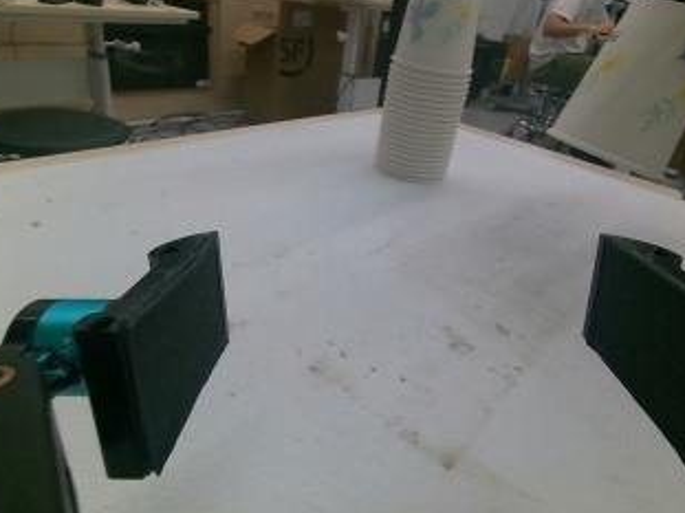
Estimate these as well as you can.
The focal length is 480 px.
Relative to the camera, is pixel (x=274, y=309) nearer than pixel (x=461, y=285)?
A: Yes
B: No

A

Find which of pixel (x=139, y=252) and pixel (x=258, y=404) lies farther from the camera.
A: pixel (x=139, y=252)
B: pixel (x=258, y=404)

A

Estimate the camera's range to pixel (x=382, y=443).
A: 181 mm
B: 102 mm

A

